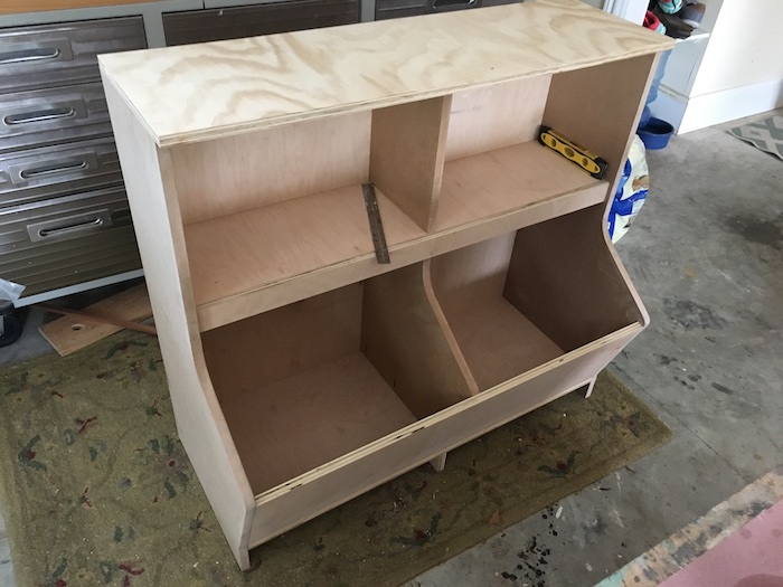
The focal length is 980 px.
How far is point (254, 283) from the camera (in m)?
1.720
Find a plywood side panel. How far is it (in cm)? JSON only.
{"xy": [181, 325], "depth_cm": 170.4}
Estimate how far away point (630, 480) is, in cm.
221.3
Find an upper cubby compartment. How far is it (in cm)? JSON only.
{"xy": [302, 204], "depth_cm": 191.6}
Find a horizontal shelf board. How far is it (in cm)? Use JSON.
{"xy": [326, 258], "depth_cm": 178.9}
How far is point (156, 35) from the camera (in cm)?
217.4
